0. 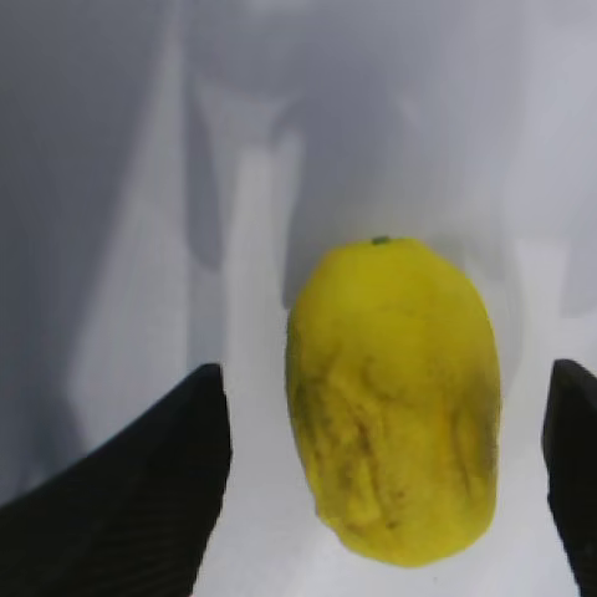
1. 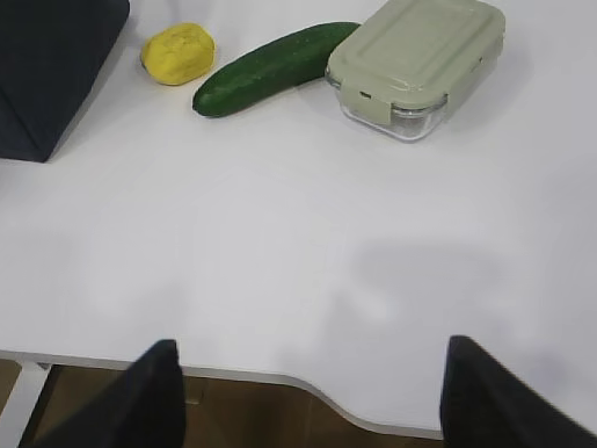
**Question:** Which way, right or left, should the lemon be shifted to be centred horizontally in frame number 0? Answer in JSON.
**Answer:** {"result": "left"}

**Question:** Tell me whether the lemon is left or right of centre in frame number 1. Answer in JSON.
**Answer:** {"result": "left"}

